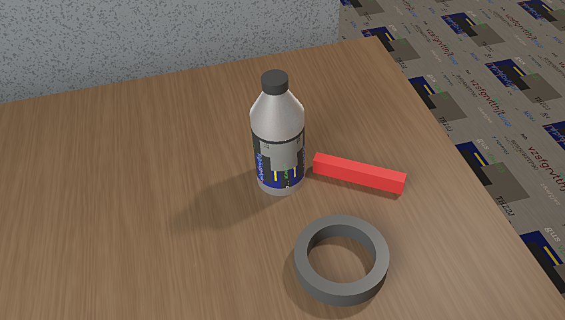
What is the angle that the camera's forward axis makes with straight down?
44 degrees

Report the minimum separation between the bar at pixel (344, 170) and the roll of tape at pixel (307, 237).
7.1 cm

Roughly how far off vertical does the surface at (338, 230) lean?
0 degrees

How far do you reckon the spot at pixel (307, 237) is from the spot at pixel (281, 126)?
12.9 cm

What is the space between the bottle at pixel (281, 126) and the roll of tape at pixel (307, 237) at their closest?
6.6 cm

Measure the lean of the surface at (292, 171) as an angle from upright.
0 degrees

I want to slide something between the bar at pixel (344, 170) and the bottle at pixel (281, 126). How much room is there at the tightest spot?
1.1 cm

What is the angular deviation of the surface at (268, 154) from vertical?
0 degrees

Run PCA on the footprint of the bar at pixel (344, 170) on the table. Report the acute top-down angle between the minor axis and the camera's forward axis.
21 degrees

